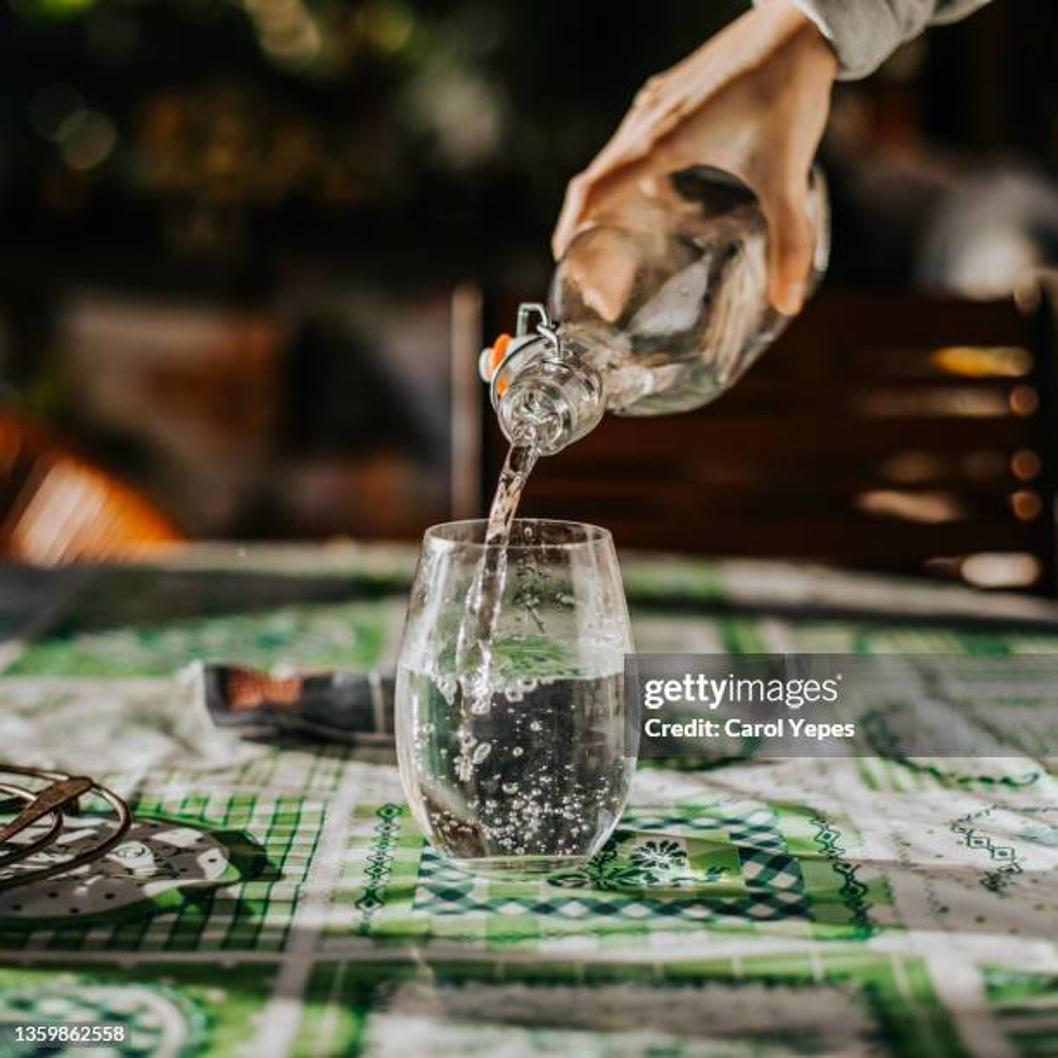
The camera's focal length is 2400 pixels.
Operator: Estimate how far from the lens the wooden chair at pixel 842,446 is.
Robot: about 1650 millimeters
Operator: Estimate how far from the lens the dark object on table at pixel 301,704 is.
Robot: about 972 millimeters
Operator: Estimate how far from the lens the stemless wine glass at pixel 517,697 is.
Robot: about 794 millimeters
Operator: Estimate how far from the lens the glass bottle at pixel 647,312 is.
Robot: about 973 millimeters
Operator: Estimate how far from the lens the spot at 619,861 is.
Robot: about 829 millimeters
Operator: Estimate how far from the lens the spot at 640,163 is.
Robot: about 963 millimeters
